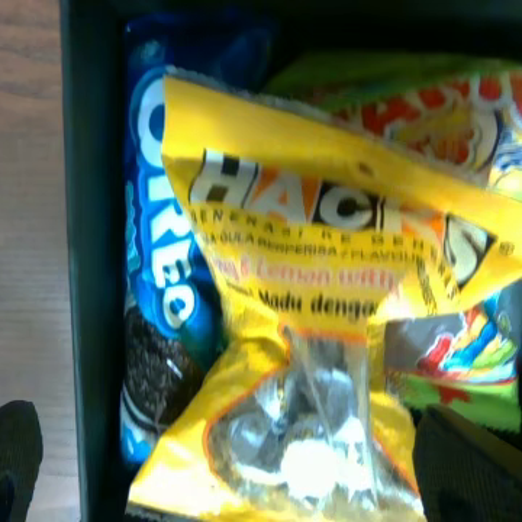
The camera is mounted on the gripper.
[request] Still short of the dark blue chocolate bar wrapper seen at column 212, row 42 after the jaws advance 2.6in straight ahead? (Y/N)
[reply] Y
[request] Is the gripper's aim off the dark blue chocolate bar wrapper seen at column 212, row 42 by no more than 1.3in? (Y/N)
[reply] N
